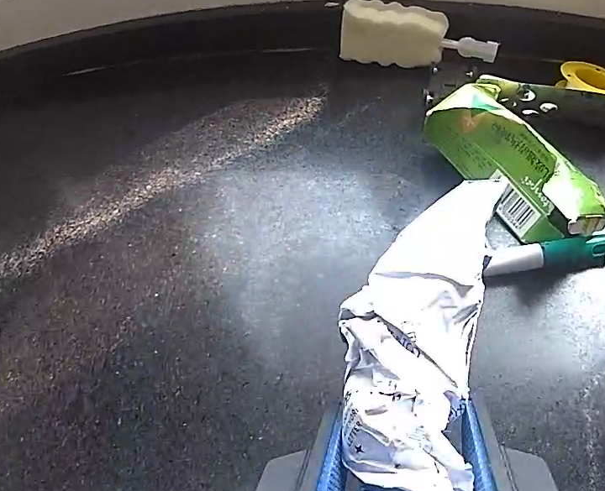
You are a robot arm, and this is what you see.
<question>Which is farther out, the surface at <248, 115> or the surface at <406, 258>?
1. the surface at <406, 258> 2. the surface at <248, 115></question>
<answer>2. the surface at <248, 115></answer>
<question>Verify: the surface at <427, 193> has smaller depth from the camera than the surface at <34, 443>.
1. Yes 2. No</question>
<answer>2. No</answer>
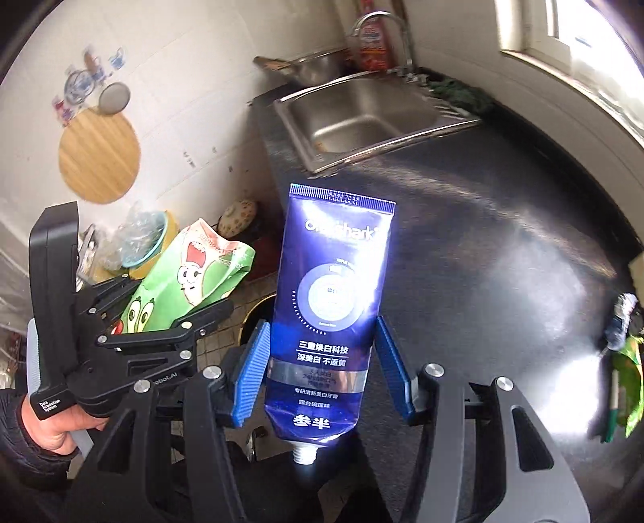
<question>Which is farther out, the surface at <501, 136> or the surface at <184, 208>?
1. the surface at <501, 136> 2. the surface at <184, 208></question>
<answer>2. the surface at <184, 208></answer>
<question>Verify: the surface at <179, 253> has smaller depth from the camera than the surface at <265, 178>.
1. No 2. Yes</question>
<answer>2. Yes</answer>
